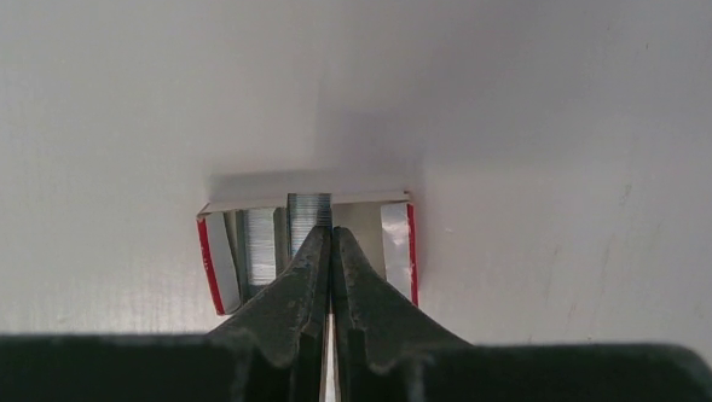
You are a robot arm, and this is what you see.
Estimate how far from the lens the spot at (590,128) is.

15.2 cm.

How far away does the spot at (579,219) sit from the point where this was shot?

16.2 cm.

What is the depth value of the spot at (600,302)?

17.2 cm.

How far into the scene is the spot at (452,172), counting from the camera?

16.1 cm.

